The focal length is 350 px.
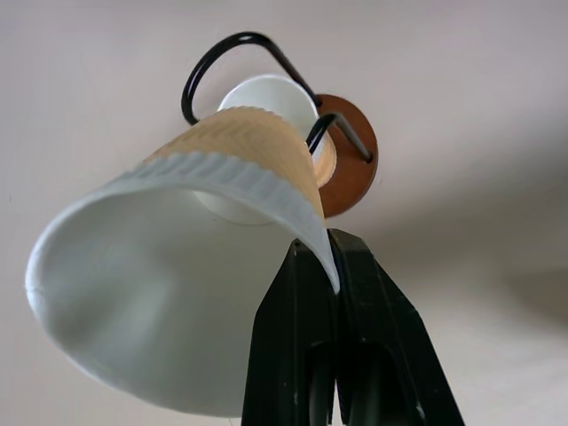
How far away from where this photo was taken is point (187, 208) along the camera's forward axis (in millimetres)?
133

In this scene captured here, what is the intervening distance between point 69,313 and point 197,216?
6.7cm

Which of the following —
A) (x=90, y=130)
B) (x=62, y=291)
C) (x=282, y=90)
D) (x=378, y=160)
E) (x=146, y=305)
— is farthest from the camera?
(x=90, y=130)

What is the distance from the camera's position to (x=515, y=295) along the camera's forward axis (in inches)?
9.85

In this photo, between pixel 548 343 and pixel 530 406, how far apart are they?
4.7cm

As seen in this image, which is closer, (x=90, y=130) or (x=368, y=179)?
(x=368, y=179)

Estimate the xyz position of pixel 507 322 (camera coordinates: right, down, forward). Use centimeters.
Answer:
(16.2, 7.9, 25.2)

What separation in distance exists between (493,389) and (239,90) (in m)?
0.277

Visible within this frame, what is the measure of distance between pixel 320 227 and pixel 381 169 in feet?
0.730

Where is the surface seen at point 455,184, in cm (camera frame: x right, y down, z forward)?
(13.0, -2.3, 26.5)

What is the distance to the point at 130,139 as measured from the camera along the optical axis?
371 mm

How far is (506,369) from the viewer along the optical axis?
0.824 feet

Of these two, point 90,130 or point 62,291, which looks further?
point 90,130

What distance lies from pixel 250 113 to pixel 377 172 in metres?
0.195

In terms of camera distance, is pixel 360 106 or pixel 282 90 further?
pixel 360 106

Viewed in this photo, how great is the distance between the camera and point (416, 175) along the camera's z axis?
0.274m

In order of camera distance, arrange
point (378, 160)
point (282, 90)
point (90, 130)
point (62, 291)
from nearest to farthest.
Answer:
point (62, 291), point (282, 90), point (378, 160), point (90, 130)

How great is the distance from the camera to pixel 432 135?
10.66 inches

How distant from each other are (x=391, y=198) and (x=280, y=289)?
0.232m

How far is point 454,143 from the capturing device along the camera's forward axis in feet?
0.871

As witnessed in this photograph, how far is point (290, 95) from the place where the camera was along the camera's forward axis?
21.7 cm

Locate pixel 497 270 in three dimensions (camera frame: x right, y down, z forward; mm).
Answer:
(156, 41, 254)

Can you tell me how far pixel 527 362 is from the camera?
247 mm
